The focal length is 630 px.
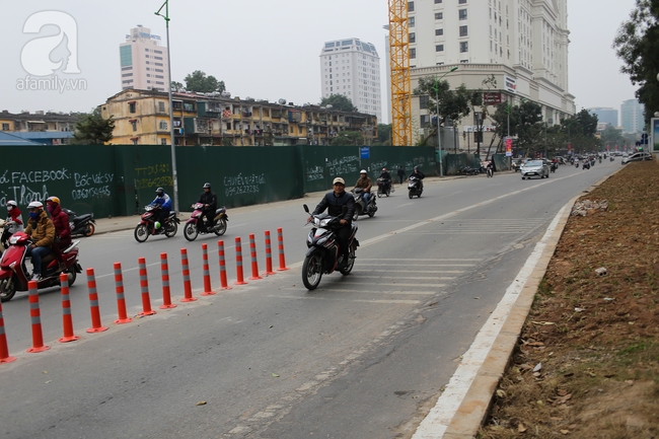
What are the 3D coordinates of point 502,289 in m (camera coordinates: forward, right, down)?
(8.93, 2.44, 0.99)

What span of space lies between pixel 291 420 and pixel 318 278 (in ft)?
16.7

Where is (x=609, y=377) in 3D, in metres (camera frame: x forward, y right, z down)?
(4.69, 2.08, 1.17)

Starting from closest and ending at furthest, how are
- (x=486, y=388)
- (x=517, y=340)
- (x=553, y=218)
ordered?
(x=486, y=388) < (x=517, y=340) < (x=553, y=218)

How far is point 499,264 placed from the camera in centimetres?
1118

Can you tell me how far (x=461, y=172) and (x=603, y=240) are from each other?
54027 millimetres

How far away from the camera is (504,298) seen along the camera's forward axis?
8.22 meters

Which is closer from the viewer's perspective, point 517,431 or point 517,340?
point 517,431

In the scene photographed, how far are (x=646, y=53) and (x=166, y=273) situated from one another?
1784 inches

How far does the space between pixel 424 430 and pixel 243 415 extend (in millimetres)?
1349

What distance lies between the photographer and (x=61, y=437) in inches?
174

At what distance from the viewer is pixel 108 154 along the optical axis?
2427cm

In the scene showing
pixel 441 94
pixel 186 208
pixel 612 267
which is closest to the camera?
pixel 612 267

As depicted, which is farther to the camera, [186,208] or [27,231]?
[186,208]

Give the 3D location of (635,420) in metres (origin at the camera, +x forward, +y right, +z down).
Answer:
(3.80, 1.84, 1.21)

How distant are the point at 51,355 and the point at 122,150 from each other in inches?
757

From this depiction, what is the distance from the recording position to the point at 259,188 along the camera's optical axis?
104ft

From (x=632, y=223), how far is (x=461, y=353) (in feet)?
29.9

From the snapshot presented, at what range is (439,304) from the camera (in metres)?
8.21

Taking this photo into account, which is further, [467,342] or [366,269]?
[366,269]

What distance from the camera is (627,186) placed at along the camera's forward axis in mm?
26391

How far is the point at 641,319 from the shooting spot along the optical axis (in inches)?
239

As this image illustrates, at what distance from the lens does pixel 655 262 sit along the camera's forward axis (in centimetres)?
848
